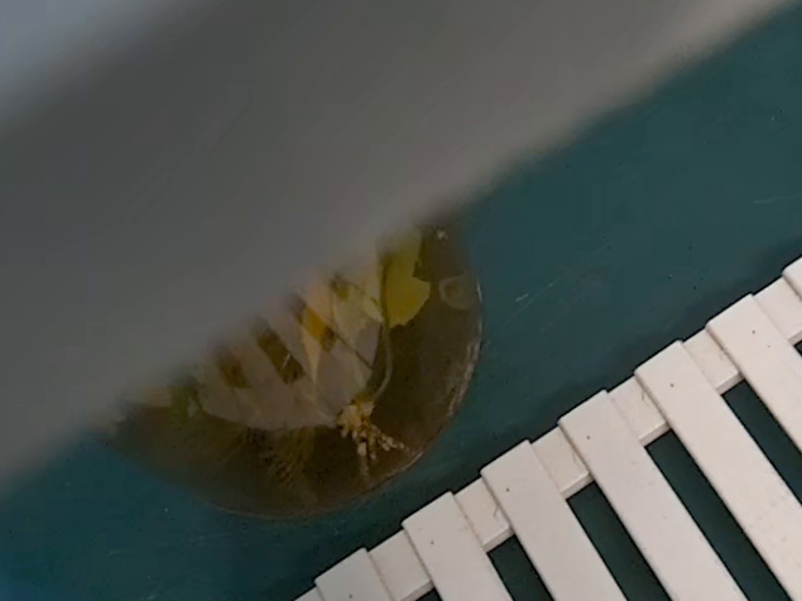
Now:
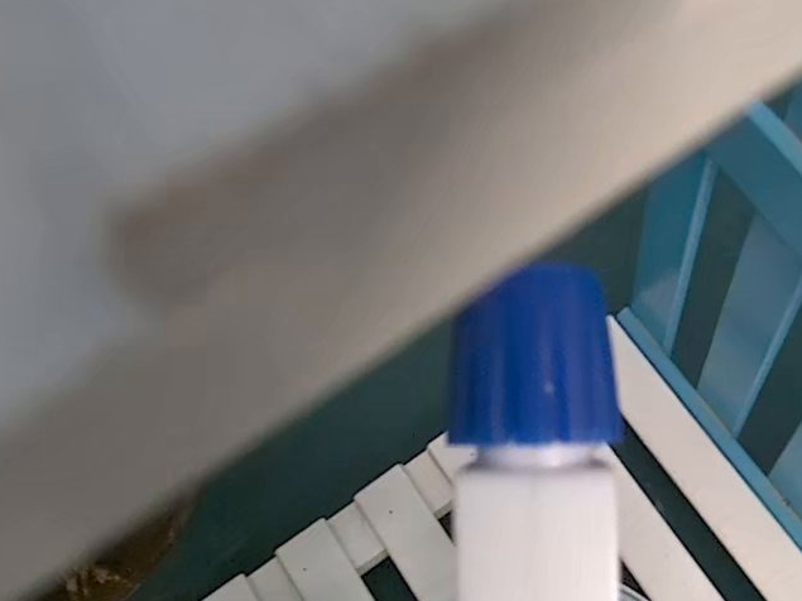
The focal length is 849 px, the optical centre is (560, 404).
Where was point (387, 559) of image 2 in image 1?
[669, 431]
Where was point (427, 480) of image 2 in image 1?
[708, 357]
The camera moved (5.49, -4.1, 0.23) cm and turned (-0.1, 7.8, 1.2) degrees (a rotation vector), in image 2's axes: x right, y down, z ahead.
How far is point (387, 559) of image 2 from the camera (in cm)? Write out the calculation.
Match in image 1: (669, 431)
Lens distortion: small, but non-square pixels can throw off triangulation
Depth by eye ~ 28.3 cm
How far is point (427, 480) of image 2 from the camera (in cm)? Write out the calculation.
Match in image 1: (708, 357)
Lens distortion: small
Corrected for the turn = (708, 357) rotated by (0.1, -7.8, -1.2) degrees = (590, 354)
Shift in x = 590 - 427 = 163 px
Pixels from centre = 590 - 560 = 30 px
Depth = (focal length * move right - pixels from centre * move ahead) / shift = (849 * 5.49 - 30 * 0.23) / 163 = (4661.01 - 6.9) / 163 = 4654.11 / 163 = 28.6 cm
